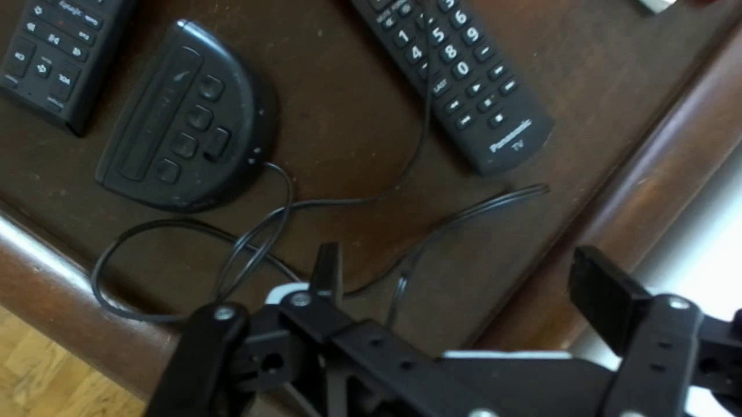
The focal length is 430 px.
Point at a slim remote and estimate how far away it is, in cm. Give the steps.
Location: (493, 117)
Opposite edges: (420, 93), (493, 39)
Span in the image = sqrt((493 - 420)**2 + (93 - 39)**2) = 91 px
Real span ~ 4.6 cm
Depth = focal length * real span / span in the image = 430 * 4.6 / 91 = 21.7 cm
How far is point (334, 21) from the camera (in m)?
0.24
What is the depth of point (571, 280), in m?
0.16
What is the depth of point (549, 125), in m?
0.23
